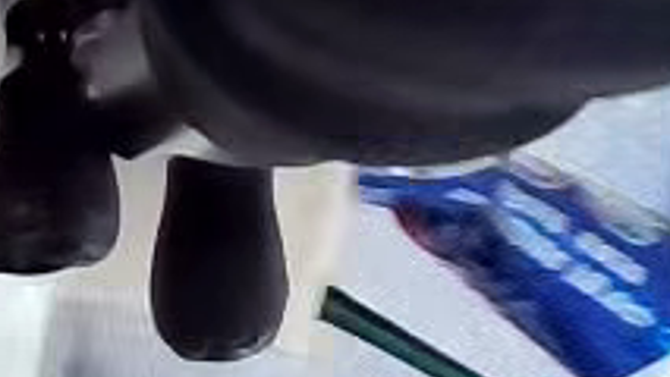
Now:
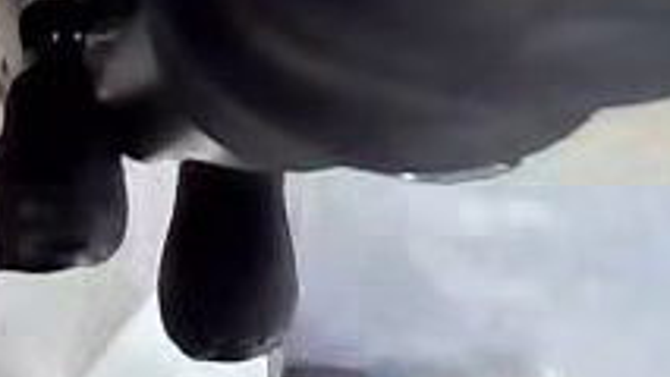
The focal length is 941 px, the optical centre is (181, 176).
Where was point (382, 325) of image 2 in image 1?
out of view
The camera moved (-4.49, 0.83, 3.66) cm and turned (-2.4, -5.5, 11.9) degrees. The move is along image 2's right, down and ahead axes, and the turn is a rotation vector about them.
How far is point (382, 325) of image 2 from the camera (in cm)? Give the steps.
Same point in image 1: out of view, so can't triangulate
Depth by eye ≈ 48.9 cm
